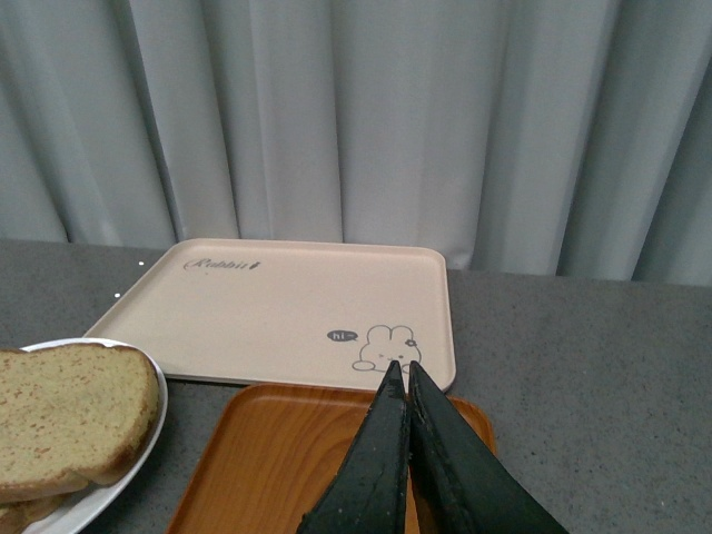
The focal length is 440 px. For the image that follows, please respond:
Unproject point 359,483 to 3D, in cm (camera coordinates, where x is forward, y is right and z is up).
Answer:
(6.5, 0.0, -3.1)

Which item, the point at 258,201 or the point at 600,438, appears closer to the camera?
the point at 600,438

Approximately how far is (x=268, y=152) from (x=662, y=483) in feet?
1.646

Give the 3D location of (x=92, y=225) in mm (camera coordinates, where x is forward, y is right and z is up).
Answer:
(664, -398, 71)

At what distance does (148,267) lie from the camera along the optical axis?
603 mm

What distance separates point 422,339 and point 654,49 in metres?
0.380

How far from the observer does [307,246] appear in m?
0.618

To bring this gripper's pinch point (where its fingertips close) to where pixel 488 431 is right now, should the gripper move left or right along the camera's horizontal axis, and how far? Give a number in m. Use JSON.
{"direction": "right", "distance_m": 0.098}

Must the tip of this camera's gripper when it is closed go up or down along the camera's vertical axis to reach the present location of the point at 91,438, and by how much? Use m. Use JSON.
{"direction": "down", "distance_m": 0.089}

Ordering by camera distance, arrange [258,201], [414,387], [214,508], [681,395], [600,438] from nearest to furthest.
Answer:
[414,387] → [214,508] → [600,438] → [681,395] → [258,201]

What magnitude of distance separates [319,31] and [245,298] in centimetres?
31.1

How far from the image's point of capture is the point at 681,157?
501 mm

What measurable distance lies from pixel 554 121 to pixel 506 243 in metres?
0.161

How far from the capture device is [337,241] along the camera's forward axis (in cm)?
61.6

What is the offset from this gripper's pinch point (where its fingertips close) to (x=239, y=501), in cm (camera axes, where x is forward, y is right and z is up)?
(21.6, -9.2, -14.2)

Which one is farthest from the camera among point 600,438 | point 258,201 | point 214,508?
point 258,201

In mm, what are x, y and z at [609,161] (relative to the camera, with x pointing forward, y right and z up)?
(518, 298, 130)

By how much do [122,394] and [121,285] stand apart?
288mm

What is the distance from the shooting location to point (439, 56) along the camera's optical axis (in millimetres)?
470

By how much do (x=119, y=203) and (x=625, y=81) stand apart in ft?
2.128

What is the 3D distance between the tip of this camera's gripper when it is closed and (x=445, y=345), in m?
0.370

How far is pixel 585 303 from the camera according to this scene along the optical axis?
526 mm

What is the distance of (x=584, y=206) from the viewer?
1.827ft

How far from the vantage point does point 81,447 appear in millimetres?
288

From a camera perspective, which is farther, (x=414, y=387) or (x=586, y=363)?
(x=586, y=363)

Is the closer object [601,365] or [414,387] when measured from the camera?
[414,387]

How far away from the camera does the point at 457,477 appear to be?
66 millimetres
